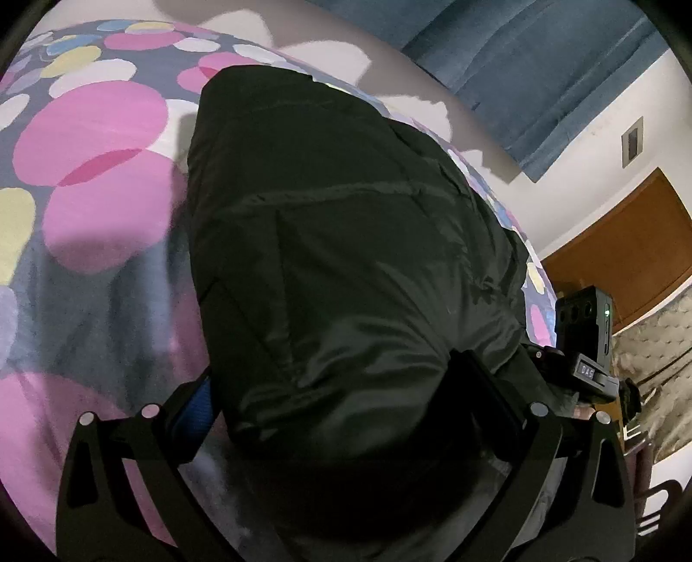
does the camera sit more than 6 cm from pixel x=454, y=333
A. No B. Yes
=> B
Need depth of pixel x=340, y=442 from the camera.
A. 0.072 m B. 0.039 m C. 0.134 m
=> A
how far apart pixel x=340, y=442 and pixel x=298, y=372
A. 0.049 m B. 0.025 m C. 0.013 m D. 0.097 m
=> B
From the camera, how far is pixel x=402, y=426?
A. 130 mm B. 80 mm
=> B
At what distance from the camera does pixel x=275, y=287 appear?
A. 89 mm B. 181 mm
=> A
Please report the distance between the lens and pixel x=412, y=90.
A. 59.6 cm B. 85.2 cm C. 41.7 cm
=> A
